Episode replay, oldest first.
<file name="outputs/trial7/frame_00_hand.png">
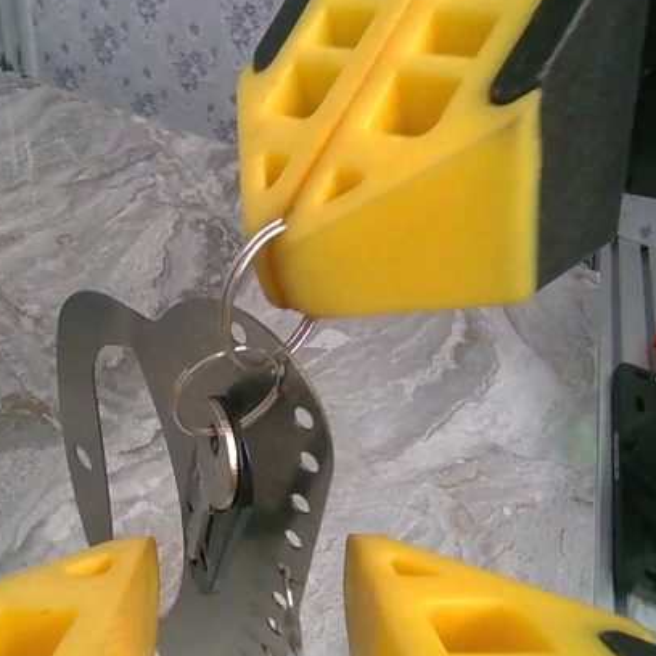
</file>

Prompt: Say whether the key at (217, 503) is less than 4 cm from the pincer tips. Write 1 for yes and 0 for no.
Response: 1

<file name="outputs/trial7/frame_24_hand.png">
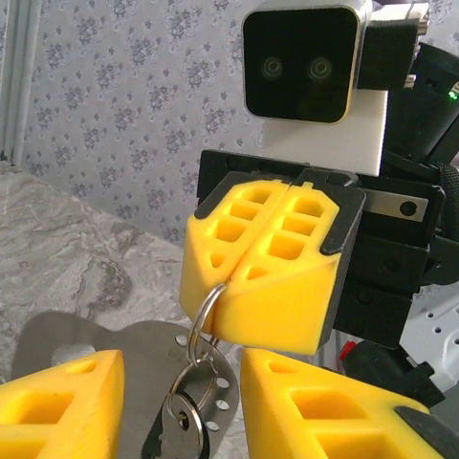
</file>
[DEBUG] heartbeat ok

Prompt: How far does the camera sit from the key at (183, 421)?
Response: 10.5 cm.

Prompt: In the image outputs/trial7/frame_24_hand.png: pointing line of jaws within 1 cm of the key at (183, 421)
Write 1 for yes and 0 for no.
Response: 0

